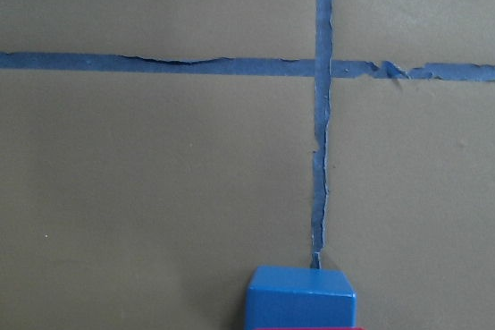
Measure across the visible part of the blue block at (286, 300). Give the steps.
True size: about 5.1 cm
Edge pixels: (245, 310), (351, 286)
Size in pixels = sqrt((351 - 245)^2 + (310 - 286)^2) = 109 px
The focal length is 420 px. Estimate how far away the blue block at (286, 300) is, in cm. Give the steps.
Depth = focal length * true size / size in pixels = 420 * 5.1 / 109 = 19.7 cm
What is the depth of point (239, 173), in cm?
23.7
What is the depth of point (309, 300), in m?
0.184
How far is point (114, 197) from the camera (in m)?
0.236
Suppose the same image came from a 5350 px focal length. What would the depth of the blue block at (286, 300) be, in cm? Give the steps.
Depth = focal length * true size / size in pixels = 5350 * 5.1 / 109 = 250.3 cm
